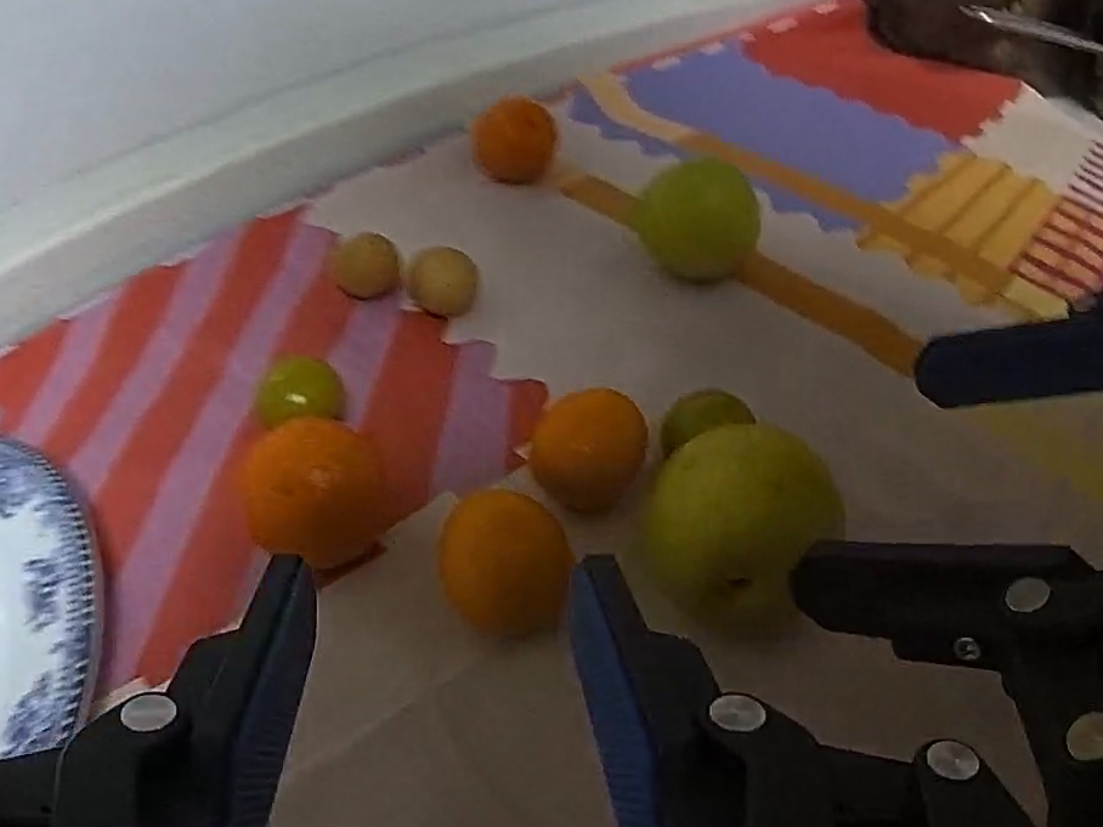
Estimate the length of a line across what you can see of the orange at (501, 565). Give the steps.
Physical size ≈ 3.6 cm
Opposite edges: (487, 637), (517, 491)
Size in pixels = √((517 - 487)² + (637 - 491)²) = 149 px
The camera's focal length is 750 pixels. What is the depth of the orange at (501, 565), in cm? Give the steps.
Depth = focal length × physical size / size in pixels = 750 × 3.6 / 149 = 18.1 cm
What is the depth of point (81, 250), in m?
0.303
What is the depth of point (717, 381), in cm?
24.1
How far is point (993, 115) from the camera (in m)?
0.396
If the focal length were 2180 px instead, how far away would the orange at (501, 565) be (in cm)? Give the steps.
Depth = focal length × physical size / size in pixels = 2180 × 3.6 / 149 = 52.7 cm
